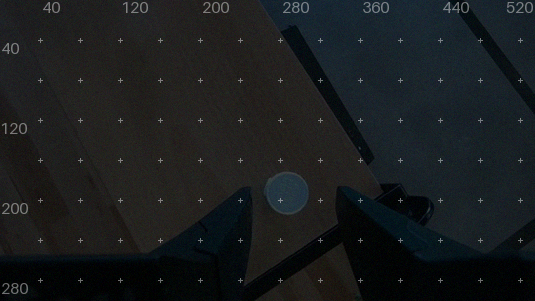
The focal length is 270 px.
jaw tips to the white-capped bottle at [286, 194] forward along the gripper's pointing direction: 50 millimetres
